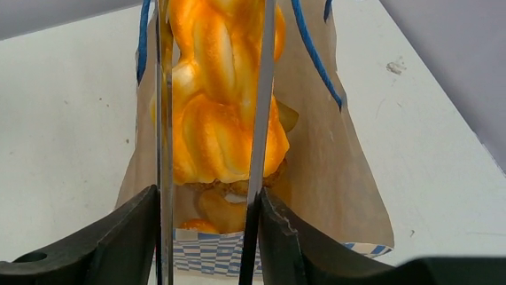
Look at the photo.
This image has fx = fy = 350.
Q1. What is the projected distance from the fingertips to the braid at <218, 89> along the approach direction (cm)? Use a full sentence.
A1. In the gripper's forward direction, the gap from the tips to the braid at <218, 89> measures 5.2 centimeters.

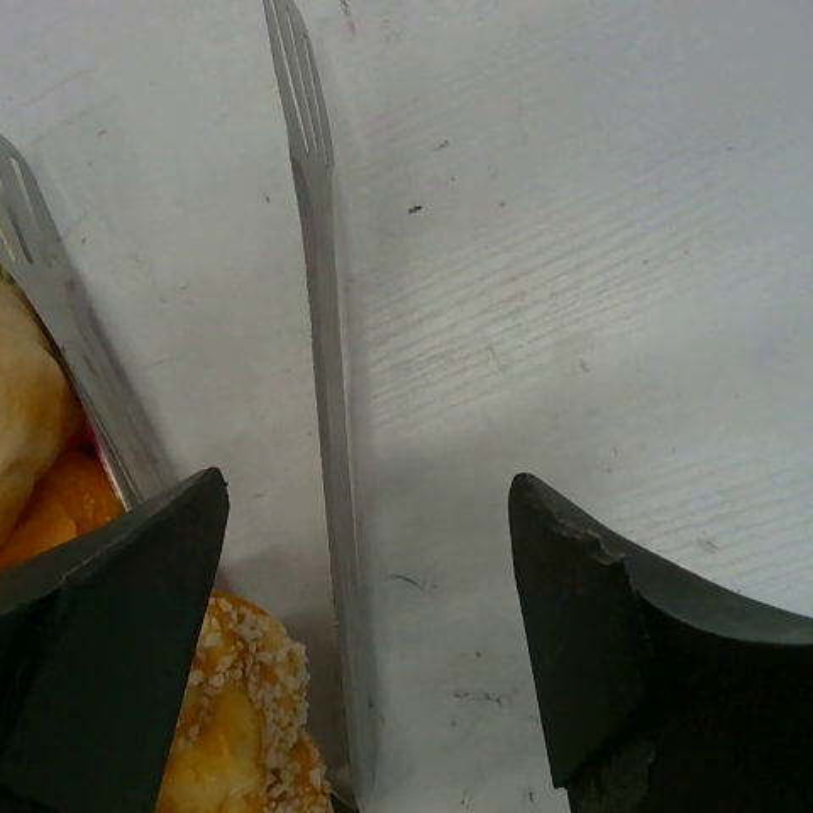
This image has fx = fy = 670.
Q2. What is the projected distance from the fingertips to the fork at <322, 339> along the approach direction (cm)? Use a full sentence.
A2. In the gripper's forward direction, the gap from the tips to the fork at <322, 339> measures 8.0 centimeters.

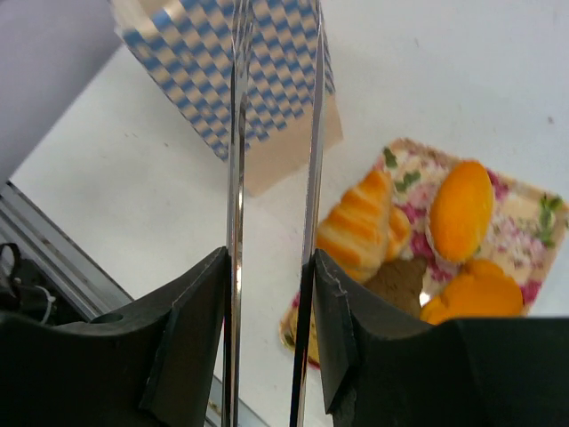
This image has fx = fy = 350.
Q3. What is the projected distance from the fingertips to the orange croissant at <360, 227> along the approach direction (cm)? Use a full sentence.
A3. In the gripper's forward direction, the gap from the tips to the orange croissant at <360, 227> measures 12.3 centimeters.

